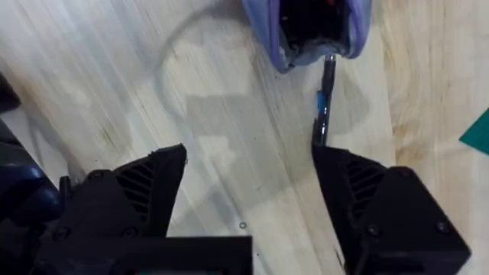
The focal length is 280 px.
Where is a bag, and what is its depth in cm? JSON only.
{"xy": [306, 29], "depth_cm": 26.4}
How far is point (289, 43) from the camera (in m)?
0.272
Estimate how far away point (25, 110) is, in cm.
33.8
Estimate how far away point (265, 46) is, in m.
0.225
